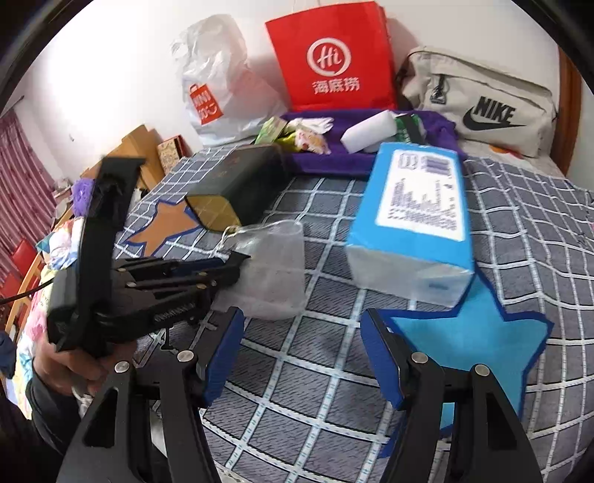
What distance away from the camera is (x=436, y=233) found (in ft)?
0.435

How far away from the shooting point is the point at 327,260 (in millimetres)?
211

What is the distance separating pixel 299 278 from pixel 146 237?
288mm

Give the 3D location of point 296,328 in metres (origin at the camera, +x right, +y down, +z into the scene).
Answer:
(-0.004, 0.059, 0.173)

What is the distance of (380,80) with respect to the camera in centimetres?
32.3

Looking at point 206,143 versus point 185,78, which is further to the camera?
point 206,143

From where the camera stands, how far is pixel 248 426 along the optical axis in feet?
0.419

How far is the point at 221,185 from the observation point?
22.9 centimetres

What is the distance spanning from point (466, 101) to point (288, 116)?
1.208 feet

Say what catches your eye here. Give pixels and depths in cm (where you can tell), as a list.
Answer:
- beige Nike bag (479, 100)
- blue tissue pack (416, 216): 14.5 cm
- pouch (275, 275): 21.2 cm

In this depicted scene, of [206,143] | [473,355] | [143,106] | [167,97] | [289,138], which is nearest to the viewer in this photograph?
[473,355]

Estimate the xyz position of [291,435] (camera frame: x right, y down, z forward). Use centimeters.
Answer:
(-0.7, 12.4, 11.9)

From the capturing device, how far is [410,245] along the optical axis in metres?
0.133

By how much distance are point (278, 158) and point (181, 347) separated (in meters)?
0.250

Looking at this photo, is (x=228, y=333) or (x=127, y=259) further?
(x=127, y=259)

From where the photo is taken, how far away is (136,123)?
2.391 ft

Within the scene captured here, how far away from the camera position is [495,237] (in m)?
0.173

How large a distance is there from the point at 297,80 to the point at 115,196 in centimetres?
45.3
